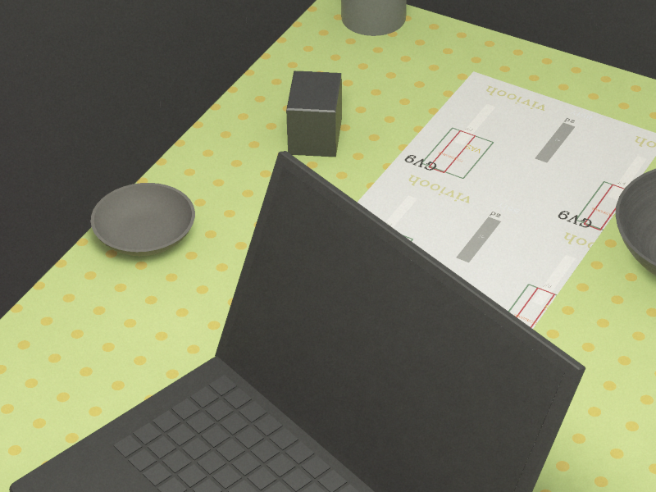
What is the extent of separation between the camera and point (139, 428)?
1.28 metres

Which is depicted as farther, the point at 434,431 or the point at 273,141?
the point at 273,141

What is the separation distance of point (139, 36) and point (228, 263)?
76.92 inches

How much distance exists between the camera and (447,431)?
1.17 metres

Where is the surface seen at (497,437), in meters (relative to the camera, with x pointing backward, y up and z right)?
(-1.140, -0.134, 0.119)

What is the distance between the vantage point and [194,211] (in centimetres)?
145.4

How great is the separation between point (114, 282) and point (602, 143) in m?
0.48

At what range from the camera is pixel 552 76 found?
5.351 feet

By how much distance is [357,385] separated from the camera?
1.23m

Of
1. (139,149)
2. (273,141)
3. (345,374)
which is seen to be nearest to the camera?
(345,374)

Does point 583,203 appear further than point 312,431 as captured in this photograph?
Yes

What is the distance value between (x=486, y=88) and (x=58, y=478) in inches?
24.40

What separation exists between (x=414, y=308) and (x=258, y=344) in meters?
0.17

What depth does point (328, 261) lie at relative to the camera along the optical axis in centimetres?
123.4

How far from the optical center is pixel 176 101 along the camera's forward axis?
3.15 m

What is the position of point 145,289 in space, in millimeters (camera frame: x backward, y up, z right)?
(-1413, -38, -158)

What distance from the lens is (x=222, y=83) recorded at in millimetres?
3196

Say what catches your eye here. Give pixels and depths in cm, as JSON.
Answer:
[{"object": "bowl", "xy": [143, 218], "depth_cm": 147.6}]
